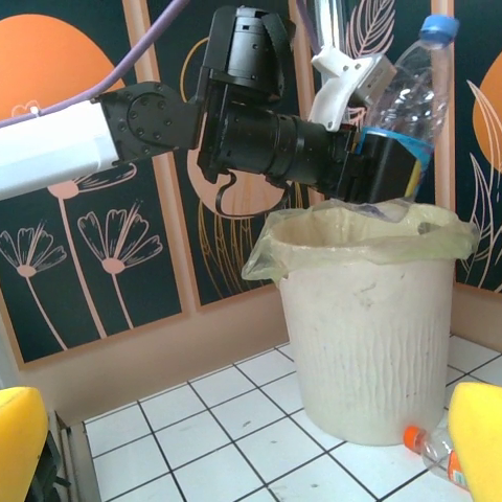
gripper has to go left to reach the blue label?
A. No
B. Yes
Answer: A
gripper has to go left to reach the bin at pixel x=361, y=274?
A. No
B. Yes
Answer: A
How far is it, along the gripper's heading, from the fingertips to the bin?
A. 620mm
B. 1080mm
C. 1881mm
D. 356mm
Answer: D
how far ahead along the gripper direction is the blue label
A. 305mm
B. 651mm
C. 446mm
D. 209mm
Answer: A
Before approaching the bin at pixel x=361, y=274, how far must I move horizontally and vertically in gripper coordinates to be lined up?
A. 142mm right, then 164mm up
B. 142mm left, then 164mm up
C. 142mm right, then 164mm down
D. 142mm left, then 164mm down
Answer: C
